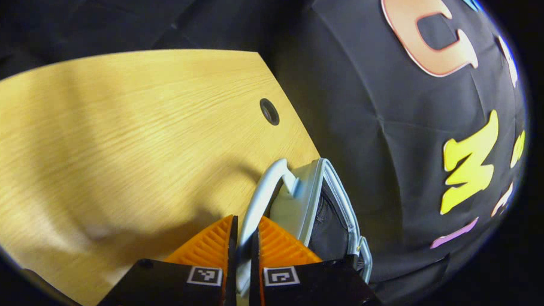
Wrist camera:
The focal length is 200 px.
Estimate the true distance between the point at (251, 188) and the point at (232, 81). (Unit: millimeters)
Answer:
The distance is about 174 millimetres.
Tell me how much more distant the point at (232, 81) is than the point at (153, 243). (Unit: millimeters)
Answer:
It's 159 millimetres deeper.
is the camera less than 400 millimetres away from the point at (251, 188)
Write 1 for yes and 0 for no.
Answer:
1
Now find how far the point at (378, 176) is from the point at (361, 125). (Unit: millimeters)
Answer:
About 169 millimetres, straight-line.
